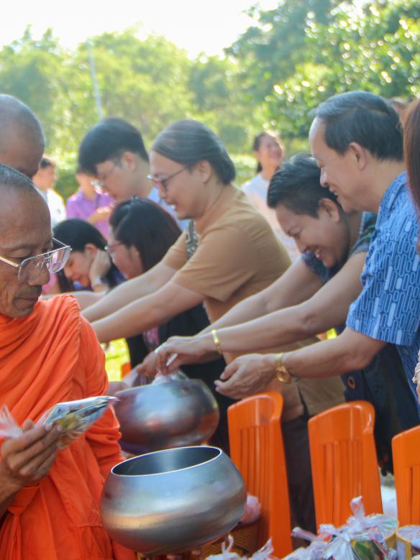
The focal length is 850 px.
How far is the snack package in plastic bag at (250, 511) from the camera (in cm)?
305.6
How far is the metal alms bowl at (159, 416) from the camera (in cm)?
292.2
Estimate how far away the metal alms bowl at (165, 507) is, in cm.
221.9
